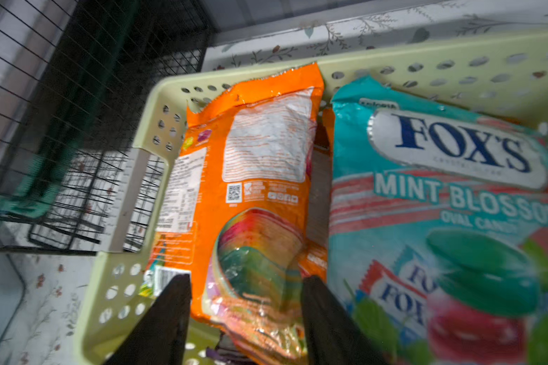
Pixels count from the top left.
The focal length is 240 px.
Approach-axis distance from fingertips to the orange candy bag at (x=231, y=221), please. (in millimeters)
42 mm
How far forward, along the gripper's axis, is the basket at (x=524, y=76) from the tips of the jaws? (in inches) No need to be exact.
3 in
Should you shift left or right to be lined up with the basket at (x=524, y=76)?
Right
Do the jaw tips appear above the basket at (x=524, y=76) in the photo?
No
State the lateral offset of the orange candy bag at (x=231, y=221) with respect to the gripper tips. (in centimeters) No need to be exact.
Left 1 cm
